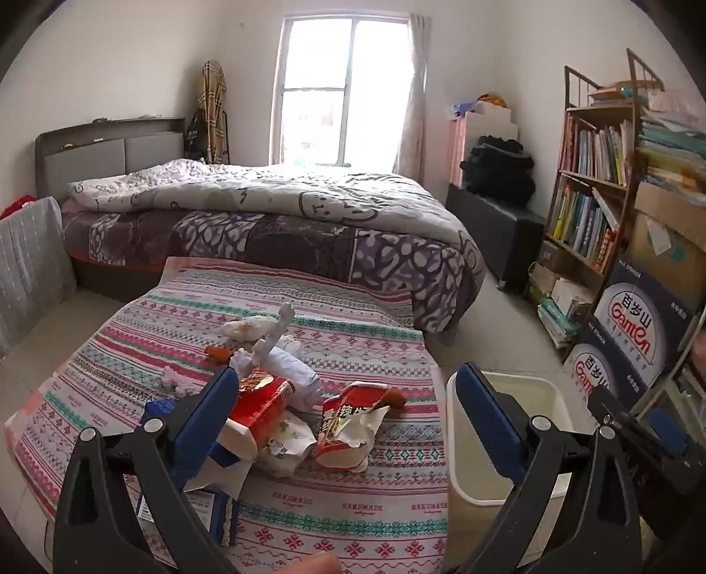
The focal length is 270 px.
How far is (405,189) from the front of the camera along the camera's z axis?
1140 millimetres

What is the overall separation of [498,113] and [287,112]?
200.6 centimetres

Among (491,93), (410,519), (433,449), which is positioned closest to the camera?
(410,519)

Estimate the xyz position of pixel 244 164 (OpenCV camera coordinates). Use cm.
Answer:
(-110.4, -137.3, 253.3)

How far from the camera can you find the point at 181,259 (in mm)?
642

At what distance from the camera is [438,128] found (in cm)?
209.3

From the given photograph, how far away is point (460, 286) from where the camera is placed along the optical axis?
2.088 feet

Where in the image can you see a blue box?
(221, 512)

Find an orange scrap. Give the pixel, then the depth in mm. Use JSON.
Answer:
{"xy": [219, 352], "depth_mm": 366}

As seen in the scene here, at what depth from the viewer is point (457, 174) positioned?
192.0cm

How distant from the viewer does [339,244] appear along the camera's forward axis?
62.5 cm

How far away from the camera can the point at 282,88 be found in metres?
2.137

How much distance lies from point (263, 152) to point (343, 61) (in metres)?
1.276

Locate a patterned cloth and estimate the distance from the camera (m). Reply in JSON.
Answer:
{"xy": [336, 521], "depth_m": 0.194}

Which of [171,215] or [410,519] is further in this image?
[171,215]

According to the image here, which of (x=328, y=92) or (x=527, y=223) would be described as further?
(x=328, y=92)

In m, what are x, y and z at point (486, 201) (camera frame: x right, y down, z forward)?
(0.835, -0.547, 1.421)

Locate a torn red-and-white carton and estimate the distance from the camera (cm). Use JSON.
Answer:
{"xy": [349, 424], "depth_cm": 24.9}

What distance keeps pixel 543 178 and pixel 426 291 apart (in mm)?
1526

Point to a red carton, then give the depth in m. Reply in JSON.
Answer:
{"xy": [260, 406], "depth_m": 0.231}

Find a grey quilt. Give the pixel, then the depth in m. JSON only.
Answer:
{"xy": [274, 199], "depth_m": 0.703}

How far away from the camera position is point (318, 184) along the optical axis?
844mm

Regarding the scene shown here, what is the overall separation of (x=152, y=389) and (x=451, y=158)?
2506 mm
